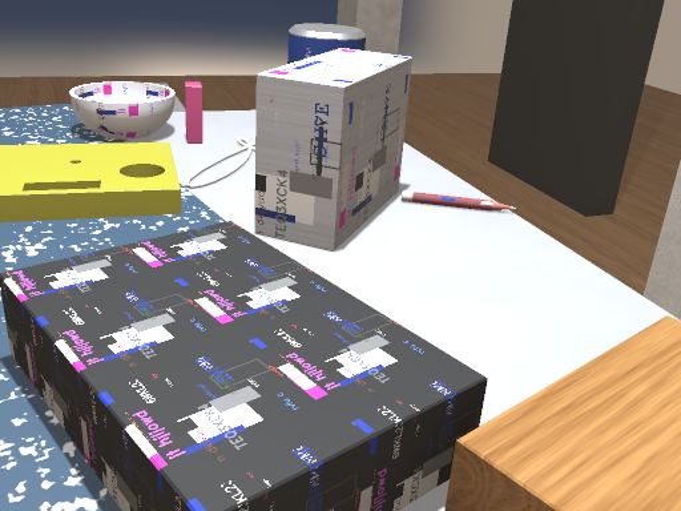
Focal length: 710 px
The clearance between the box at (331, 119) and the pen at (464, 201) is 8 mm.
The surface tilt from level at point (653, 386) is 0°.
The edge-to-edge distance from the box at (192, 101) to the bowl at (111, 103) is 12 mm.
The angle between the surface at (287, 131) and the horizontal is 90°.
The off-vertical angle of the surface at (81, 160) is 88°.
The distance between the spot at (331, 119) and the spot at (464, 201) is 169 mm.
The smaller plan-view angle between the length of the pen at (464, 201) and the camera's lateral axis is 9°.
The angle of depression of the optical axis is 25°.
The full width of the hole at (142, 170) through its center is 34 mm.
